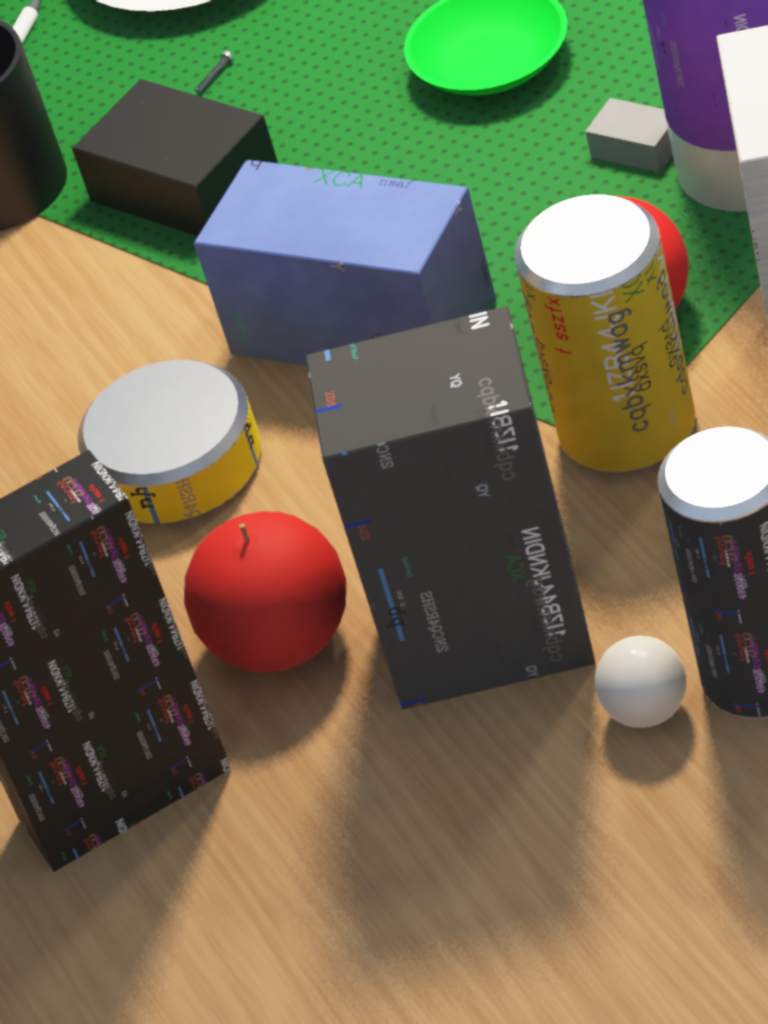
### Say which is more distant from the camera: the bowl @ (484, 43) or the box @ (450, 507). Tell me briefly.
The bowl sits farther back.

### Say which is more distant from the camera: the spot at (517, 68) or the can @ (606, 332). Tell me briefly.
The spot at (517, 68) sits farther back.

### Say which is more distant from the camera: the ball @ (640, 681) or the spot at (247, 337). Tell me briefly.
The spot at (247, 337) sits farther back.

### Say which is more distant from the camera: the spot at (185, 717) or the spot at (202, 129). Tell me briefly.
The spot at (202, 129) sits farther back.

### What depth does the camera see the spot at (108, 469) at? Tell me briefly.
I'd say 1.59 meters.

### Say the depth of the spot at (112, 834). Tell me briefly.
Approximately 1.48 meters.

### At what distance from the camera does the spot at (329, 600) appear? Tell me briefly.
It's 1.50 meters away.

### how far the bowl @ (484, 43) from the ball @ (640, 681)
Tell me briefly.
Estimated: 0.50 meters.

